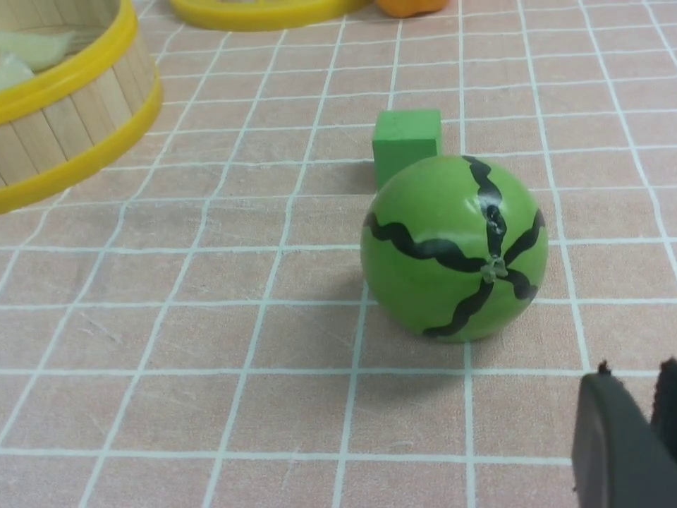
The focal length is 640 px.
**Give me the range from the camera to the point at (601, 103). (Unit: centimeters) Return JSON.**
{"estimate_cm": 42.5}

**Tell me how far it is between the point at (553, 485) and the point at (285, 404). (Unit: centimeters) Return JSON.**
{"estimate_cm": 11.4}

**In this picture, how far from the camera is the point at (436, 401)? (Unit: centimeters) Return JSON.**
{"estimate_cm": 26.5}

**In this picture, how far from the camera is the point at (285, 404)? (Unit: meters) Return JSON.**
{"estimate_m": 0.277}

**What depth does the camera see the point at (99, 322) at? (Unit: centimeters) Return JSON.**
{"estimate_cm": 33.4}

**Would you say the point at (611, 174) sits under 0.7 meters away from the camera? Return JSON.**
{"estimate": true}

